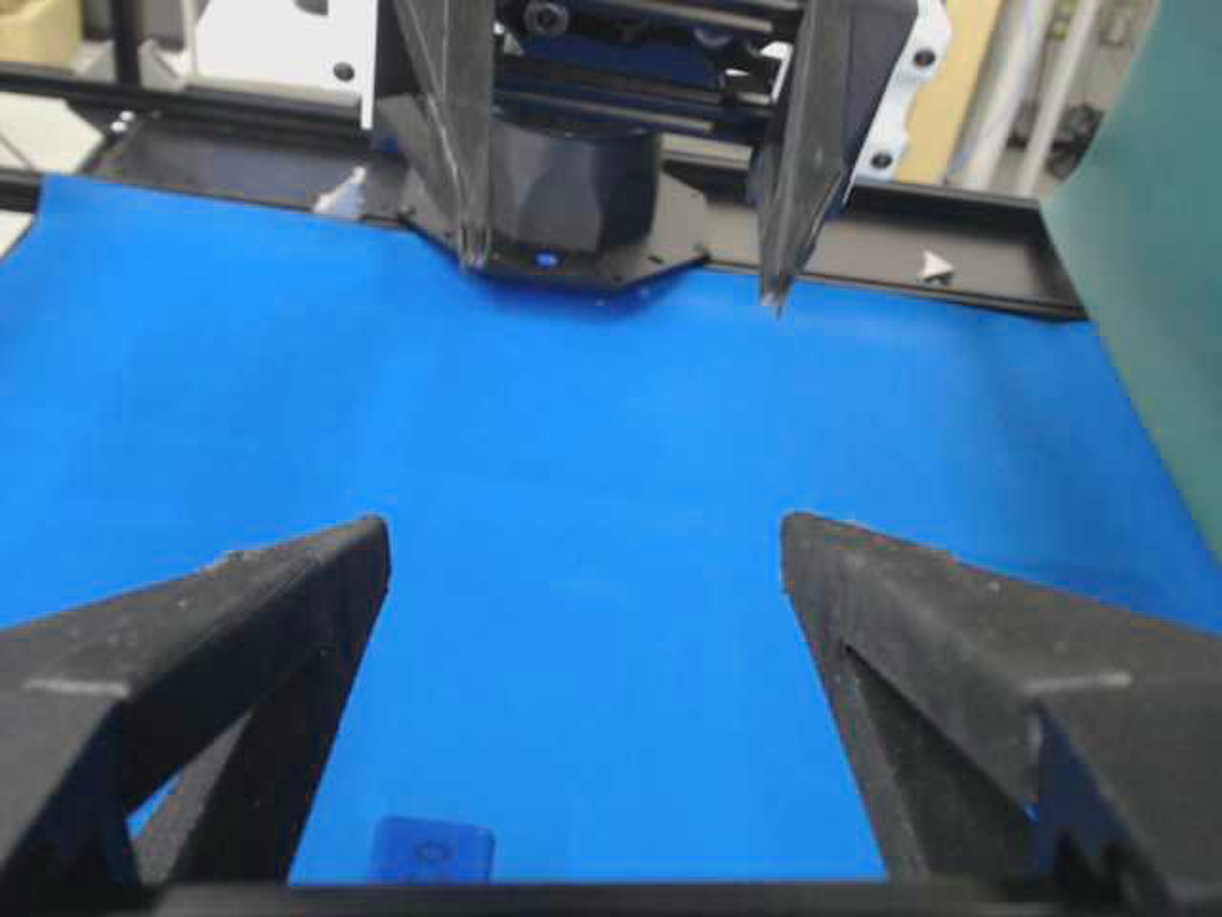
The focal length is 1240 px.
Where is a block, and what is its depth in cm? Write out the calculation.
Position in the image: (430, 849)
Opposite edges: (371, 847), (493, 857)
Span in the image = sqrt((493 - 371)**2 + (857 - 847)**2) = 122 px
Actual span ~ 4.2 cm
Depth = focal length * actual span / span in the image = 1240 * 4.2 / 122 = 42.7 cm
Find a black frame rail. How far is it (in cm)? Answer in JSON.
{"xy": [955, 249], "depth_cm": 85.0}
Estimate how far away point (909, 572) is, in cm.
12.0
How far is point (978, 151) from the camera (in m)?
2.139
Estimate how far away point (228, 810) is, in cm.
12.0
